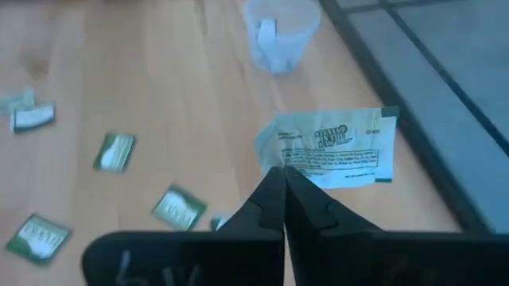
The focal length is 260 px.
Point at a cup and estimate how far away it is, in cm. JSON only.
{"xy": [281, 21], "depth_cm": 40.6}
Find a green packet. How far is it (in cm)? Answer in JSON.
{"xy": [41, 237], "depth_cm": 27.1}
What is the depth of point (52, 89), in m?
0.367
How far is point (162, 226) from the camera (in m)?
0.286
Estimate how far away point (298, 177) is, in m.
0.097
